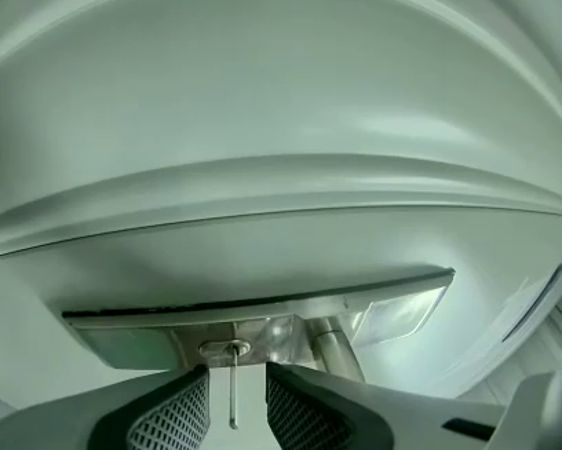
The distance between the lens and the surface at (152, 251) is 4.0 inches.
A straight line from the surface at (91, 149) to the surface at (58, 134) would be 0.6 inches long.
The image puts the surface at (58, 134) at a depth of 2.1 inches.
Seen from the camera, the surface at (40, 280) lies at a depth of 3.3 inches.
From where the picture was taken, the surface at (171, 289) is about 4.5 inches away.
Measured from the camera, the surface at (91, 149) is 2.5 inches away.
